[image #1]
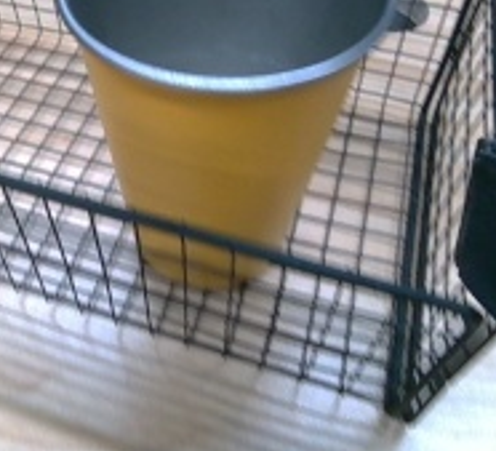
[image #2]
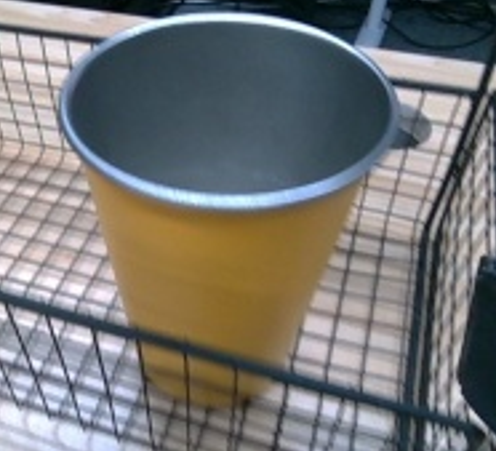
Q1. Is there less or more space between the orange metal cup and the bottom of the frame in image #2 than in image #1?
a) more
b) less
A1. b

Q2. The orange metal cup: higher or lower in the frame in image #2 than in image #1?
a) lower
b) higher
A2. a

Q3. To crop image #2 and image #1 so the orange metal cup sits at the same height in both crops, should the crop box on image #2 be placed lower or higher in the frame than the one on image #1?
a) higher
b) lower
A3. b

